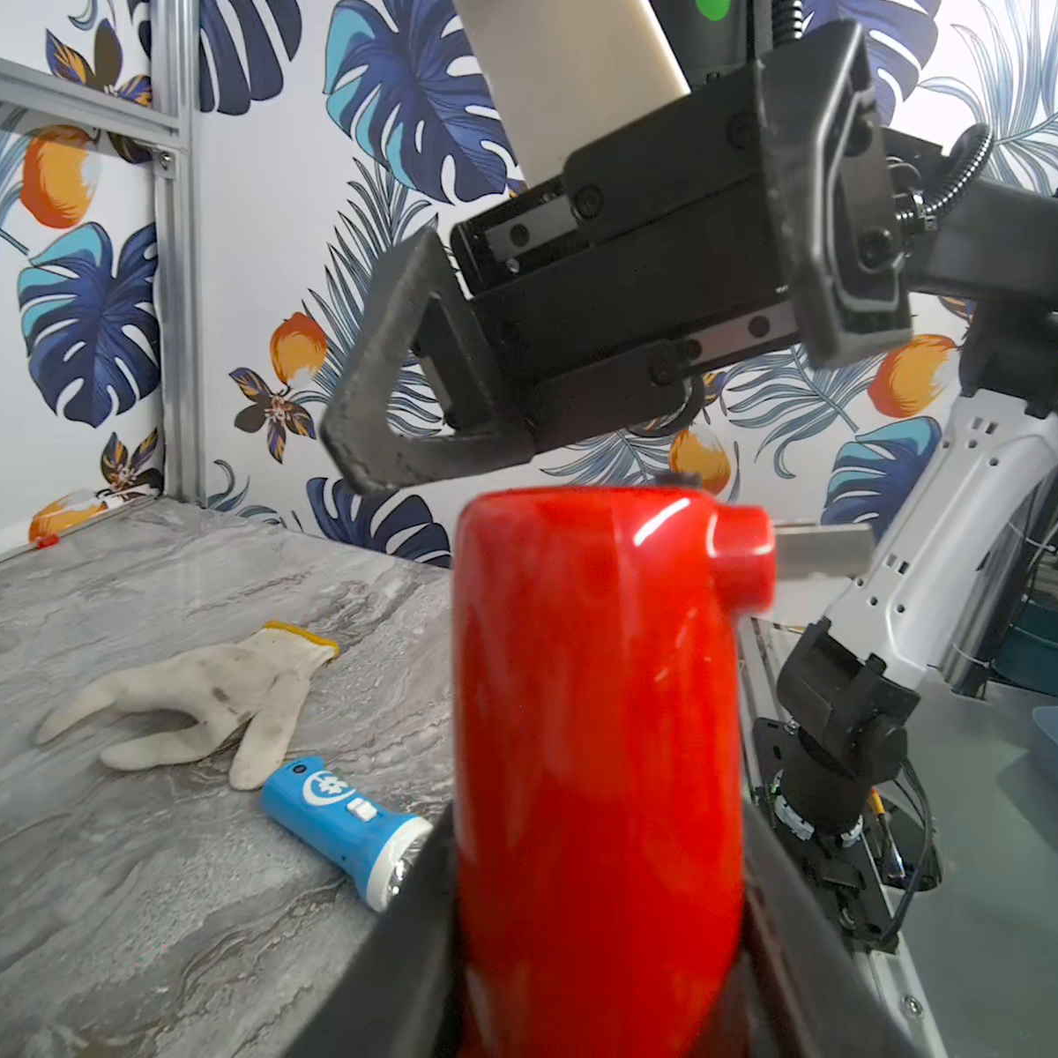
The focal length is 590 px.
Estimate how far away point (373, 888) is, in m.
0.326
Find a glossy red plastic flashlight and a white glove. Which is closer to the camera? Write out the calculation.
Glossy red plastic flashlight: pixel (603, 582), depth ≈ 6.1 cm
White glove: pixel (244, 681), depth ≈ 45.3 cm
Comparison: 6.1 < 45.3
Closer to the camera: glossy red plastic flashlight
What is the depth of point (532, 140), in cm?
15.8
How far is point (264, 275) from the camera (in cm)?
72.4
